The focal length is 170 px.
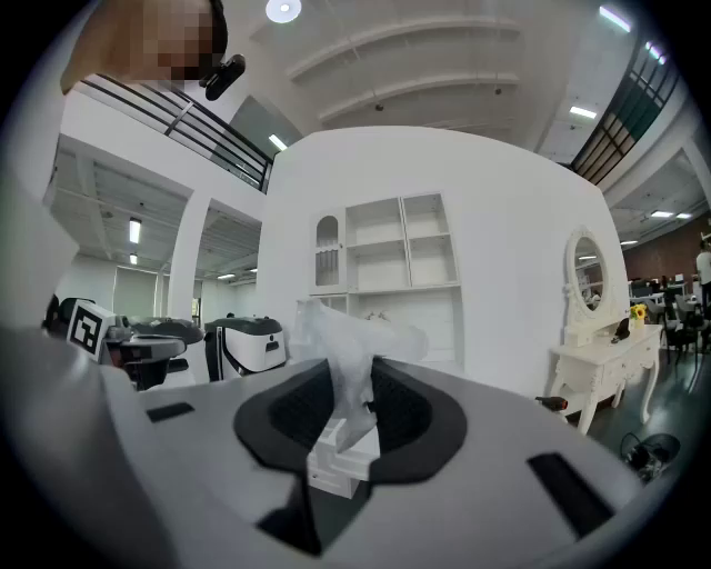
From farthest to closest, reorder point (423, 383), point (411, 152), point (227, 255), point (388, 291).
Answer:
point (227, 255) > point (411, 152) > point (388, 291) > point (423, 383)

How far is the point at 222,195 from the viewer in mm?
1630

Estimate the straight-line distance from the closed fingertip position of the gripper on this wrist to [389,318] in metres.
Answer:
1.19

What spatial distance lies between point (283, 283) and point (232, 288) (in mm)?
6118

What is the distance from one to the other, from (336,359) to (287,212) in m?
2.18

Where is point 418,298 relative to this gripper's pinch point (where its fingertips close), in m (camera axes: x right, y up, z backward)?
(0.483, -0.087, -1.080)

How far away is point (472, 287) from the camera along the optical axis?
974 millimetres

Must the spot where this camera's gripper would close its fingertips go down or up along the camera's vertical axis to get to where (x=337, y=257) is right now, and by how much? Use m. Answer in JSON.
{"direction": "up", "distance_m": 0.207}

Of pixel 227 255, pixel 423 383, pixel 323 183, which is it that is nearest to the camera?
pixel 423 383

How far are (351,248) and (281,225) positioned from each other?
123.5 cm

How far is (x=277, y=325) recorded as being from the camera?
4.832ft

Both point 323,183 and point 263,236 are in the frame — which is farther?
point 263,236

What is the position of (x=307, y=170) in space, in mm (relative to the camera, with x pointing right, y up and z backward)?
(-605, 1416, -1913)

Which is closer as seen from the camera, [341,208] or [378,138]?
[341,208]

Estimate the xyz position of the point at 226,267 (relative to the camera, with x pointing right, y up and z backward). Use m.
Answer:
(-4.387, 0.418, -4.939)

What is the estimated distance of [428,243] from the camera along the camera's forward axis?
3.584ft

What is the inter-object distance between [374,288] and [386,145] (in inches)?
61.04

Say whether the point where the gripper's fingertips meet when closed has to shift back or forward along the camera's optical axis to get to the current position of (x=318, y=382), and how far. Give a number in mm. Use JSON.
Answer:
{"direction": "back", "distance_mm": 26}

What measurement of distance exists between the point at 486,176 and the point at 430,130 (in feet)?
2.72

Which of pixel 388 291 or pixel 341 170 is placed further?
pixel 341 170

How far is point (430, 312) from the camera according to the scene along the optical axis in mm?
1140

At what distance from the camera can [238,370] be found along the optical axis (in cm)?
104.3

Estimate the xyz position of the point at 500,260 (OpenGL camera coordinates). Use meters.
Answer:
(1.035, 0.133, -0.957)

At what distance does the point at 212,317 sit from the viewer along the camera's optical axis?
5.36m

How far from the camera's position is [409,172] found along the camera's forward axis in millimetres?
1340

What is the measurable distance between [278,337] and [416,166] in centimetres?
203.4

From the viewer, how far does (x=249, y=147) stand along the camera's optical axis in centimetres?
209.9
